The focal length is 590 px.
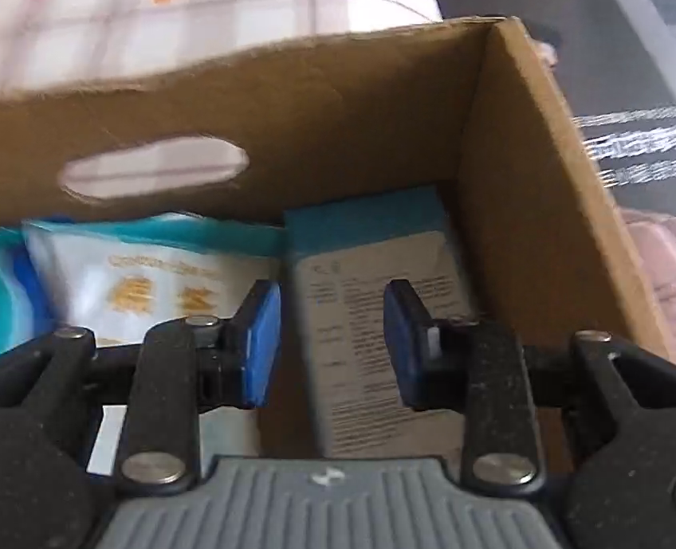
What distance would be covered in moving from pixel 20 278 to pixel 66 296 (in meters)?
0.03

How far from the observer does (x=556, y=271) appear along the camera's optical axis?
0.588 feet

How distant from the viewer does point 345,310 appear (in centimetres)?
24.6

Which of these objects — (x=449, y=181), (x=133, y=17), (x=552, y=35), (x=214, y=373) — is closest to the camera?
(x=214, y=373)

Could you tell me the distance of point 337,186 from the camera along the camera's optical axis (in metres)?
0.26

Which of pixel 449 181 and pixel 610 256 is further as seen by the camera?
pixel 449 181

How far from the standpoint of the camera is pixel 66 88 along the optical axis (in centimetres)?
19.1

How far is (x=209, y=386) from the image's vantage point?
0.09 metres

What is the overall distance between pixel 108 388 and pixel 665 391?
8.2 cm

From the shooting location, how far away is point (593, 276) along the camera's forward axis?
0.515 ft

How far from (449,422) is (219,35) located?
0.818 ft

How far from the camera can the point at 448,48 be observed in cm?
19.9

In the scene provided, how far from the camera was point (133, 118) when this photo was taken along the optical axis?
20.8 centimetres

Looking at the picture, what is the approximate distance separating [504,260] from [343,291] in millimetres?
68

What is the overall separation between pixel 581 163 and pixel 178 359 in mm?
131

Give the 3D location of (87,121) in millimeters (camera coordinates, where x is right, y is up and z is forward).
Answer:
(-95, 55, 205)

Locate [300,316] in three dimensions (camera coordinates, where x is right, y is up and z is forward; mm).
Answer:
(-15, -18, 245)

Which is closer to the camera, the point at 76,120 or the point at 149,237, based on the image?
the point at 76,120

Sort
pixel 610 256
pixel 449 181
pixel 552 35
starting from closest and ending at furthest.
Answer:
1. pixel 610 256
2. pixel 449 181
3. pixel 552 35

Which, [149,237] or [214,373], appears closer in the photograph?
[214,373]

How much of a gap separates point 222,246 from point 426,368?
172 mm

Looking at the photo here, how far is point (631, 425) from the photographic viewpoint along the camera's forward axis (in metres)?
0.07

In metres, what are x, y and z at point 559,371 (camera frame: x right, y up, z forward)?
(0.034, -0.016, 0.086)
